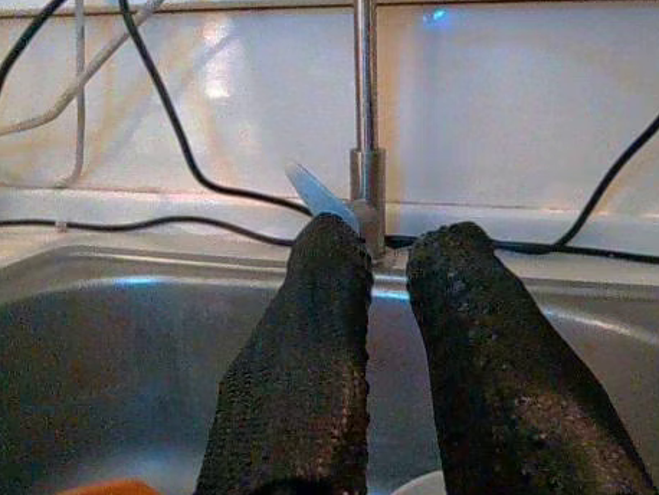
Prompt: How far are the surface at <576, 48> and the surface at <193, 338> from each other? Tell me briefly.
Response: About 35.9 cm apart.

Prompt: Determine whether the surface at <238, 390> is positioned farther from the camera than the surface at <304, 26>.
Response: no

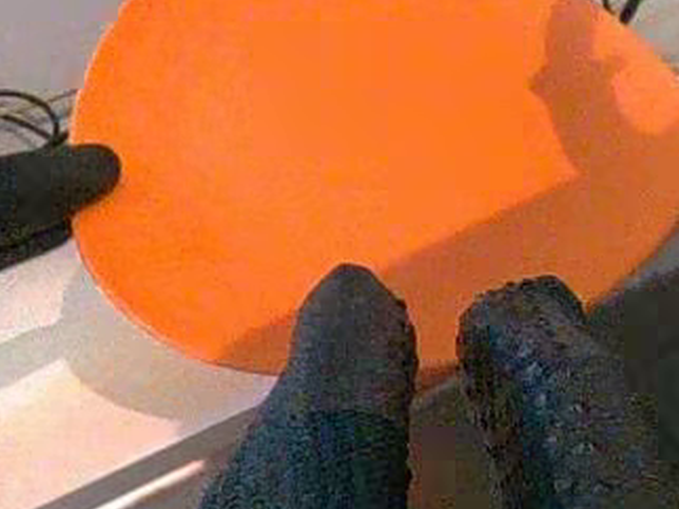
Prompt: How far are the surface at <540, 347> and the surface at <173, 220> from each other? Tell me briefly.
Response: About 24.1 cm apart.

Prompt: Determine whether the surface at <165, 11> is positioned farther from the camera than the surface at <488, 419>.
Response: yes

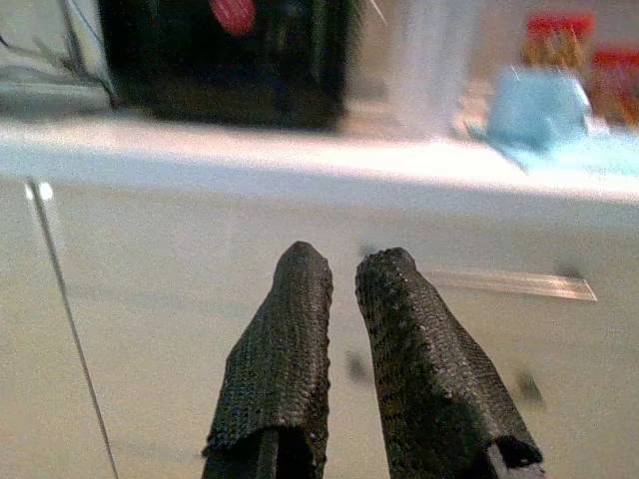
Prompt: How far are the surface at <423, 124> and the surface at <520, 177> from each other? Tell me briefly.
Response: About 14.3 cm apart.

Prompt: Determine whether the surface at <246, 348> is positioned farther from the camera than the surface at <56, 229>.
Response: no

